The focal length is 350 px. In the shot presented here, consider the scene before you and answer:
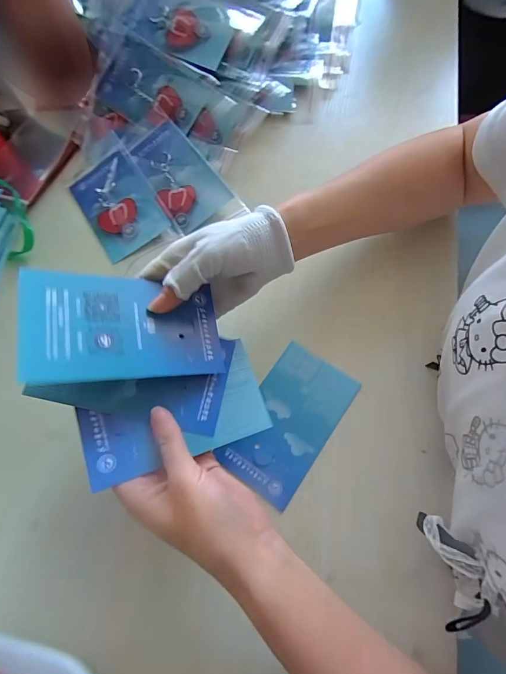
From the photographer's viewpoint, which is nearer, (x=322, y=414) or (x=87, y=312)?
(x=87, y=312)

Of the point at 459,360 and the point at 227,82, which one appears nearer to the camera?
the point at 459,360

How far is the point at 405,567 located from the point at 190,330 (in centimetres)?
25.6

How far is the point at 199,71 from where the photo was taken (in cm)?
44.0

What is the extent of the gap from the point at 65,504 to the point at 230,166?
17.40 inches

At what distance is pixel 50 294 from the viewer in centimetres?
23.4

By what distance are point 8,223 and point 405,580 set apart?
53.9cm

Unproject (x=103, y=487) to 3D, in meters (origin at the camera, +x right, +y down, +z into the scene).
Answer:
(-0.098, 0.099, 0.228)

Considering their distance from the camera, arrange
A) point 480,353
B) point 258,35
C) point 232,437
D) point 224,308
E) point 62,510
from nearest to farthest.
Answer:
point 480,353 → point 232,437 → point 224,308 → point 62,510 → point 258,35

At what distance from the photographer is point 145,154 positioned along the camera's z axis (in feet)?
1.413

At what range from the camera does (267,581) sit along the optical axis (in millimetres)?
199

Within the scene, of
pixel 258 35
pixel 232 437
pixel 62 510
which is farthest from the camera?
pixel 258 35

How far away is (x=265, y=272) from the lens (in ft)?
0.939

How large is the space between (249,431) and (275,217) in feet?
0.545

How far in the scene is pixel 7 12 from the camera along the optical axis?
16.06 inches

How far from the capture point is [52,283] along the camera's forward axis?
0.238m

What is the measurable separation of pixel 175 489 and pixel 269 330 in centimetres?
17.5

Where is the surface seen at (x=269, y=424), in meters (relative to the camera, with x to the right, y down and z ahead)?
(0.014, 0.071, 0.279)

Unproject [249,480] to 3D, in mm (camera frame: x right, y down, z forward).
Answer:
(-3, 126, 301)

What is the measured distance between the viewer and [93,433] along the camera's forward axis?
9.55 inches

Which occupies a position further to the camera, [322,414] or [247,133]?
[247,133]

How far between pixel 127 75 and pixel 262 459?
1.637 ft

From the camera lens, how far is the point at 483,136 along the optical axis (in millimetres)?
282
